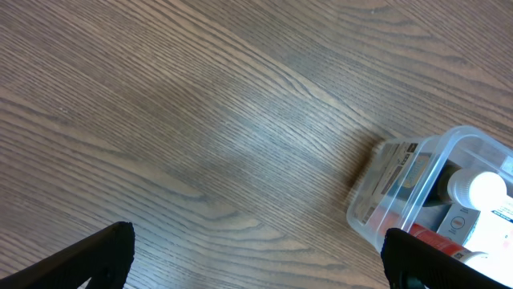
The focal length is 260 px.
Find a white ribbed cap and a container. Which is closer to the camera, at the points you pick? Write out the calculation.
White ribbed cap: at (476, 188), depth ≈ 18.6 cm
Container: at (410, 159), depth ≈ 22.8 cm
Depths: 18.6 < 22.8
Answer: white ribbed cap
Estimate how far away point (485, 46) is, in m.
0.31
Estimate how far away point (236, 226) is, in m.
0.28
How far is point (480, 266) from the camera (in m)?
0.16
